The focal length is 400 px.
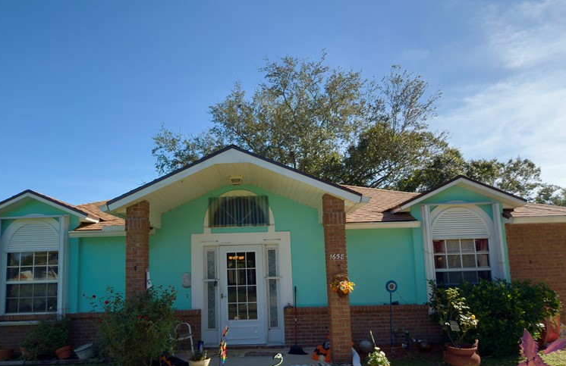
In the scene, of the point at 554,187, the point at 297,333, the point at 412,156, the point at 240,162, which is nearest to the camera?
the point at 240,162

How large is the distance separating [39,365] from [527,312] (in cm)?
977

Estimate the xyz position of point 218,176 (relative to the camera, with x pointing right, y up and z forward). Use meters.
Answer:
(-1.39, 0.12, 8.72)

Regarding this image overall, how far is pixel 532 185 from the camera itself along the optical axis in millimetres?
31229

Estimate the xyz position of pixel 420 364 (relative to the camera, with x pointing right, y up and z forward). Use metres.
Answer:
(2.58, -3.40, 7.44)

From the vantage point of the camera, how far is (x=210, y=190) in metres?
9.49

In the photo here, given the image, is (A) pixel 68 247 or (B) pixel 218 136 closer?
(A) pixel 68 247

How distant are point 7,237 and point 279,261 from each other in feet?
20.8

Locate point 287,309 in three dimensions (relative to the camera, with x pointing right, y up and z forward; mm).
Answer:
(110, -2874, 8994)

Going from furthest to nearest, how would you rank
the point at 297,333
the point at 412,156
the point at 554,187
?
the point at 554,187
the point at 412,156
the point at 297,333

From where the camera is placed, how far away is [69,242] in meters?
9.19

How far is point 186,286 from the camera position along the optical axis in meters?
9.10

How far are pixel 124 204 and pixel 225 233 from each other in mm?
2775

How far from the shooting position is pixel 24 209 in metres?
9.24

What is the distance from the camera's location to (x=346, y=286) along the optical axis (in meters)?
7.13

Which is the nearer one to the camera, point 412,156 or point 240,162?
point 240,162

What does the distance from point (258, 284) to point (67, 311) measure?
4.35 m

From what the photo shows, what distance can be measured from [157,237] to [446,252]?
6687 millimetres

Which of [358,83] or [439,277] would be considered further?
[358,83]

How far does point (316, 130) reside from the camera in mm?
22074

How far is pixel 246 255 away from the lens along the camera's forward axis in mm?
9414

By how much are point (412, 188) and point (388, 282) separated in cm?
1316

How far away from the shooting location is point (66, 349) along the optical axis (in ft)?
26.9
